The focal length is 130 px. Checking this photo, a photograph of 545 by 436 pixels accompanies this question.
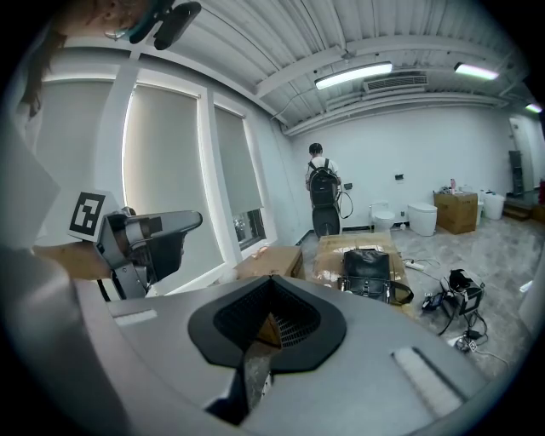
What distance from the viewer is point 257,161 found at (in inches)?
71.61

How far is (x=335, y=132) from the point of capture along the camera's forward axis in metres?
2.32

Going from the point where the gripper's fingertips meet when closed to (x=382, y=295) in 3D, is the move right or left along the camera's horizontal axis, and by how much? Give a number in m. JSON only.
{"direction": "right", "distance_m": 0.478}

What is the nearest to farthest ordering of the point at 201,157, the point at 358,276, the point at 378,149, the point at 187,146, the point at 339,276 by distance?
the point at 358,276 → the point at 339,276 → the point at 187,146 → the point at 201,157 → the point at 378,149

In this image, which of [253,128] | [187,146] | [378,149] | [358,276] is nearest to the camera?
[358,276]

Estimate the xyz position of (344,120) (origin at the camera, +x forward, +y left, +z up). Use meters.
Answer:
(2.101, -1.454, 1.928)

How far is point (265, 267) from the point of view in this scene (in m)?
0.95

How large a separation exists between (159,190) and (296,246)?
1339 mm

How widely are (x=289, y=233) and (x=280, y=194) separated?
695 mm

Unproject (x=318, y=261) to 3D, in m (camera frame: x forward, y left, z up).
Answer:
(0.743, -0.279, -0.287)

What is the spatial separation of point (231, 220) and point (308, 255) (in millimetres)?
1366

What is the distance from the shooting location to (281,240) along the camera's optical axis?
200.5 centimetres

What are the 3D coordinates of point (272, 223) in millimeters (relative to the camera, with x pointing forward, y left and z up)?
(1917, 8, -136)

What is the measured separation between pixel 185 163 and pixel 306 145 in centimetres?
256.1

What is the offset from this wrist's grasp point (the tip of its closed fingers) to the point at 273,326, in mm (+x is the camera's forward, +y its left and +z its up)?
(508, -9, -604)

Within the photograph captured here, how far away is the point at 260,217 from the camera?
6.597ft

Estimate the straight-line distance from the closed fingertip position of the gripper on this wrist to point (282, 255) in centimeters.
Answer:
105.2

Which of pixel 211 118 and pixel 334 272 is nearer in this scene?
pixel 334 272

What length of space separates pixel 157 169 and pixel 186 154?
0.34 m

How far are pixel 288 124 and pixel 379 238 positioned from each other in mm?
2719

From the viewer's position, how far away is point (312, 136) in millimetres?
2606

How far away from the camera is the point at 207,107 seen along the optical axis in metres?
1.07

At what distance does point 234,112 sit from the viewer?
62.27 inches

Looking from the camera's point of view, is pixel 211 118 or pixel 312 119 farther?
pixel 312 119

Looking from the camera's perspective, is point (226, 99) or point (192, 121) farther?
point (226, 99)

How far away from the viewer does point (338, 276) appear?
0.63 m

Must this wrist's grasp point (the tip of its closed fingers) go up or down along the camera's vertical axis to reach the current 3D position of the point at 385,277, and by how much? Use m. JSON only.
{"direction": "down", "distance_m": 0.230}
